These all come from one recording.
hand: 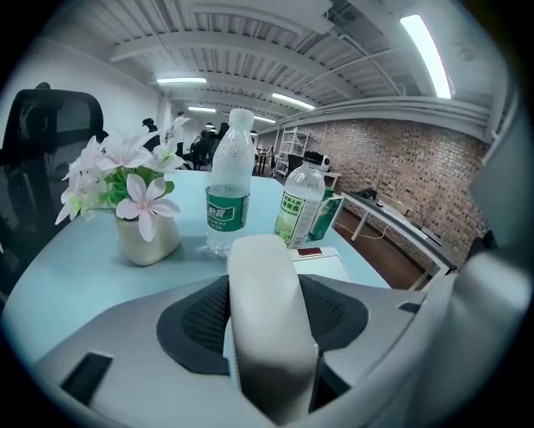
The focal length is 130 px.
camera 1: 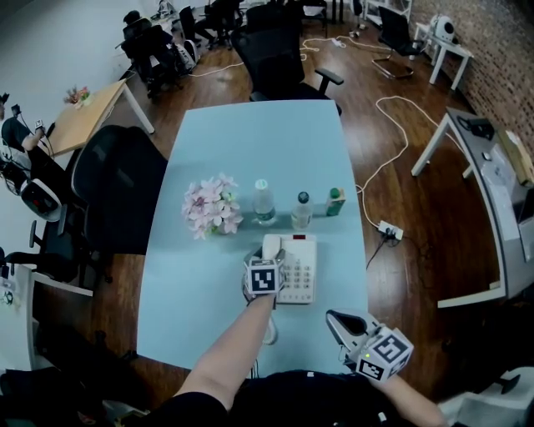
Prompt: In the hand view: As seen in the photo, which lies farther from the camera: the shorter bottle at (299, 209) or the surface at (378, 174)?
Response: the surface at (378, 174)

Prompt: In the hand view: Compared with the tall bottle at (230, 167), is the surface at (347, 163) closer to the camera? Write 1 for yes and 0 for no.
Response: 0

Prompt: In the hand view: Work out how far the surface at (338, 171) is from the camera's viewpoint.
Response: 3.32 m

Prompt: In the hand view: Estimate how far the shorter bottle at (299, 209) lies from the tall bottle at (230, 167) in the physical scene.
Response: 0.12 m

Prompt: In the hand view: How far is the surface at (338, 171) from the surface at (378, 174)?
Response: 1.22 m

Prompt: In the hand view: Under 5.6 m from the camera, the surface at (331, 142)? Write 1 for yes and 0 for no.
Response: 1

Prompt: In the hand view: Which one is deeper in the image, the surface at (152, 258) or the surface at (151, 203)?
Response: the surface at (152, 258)

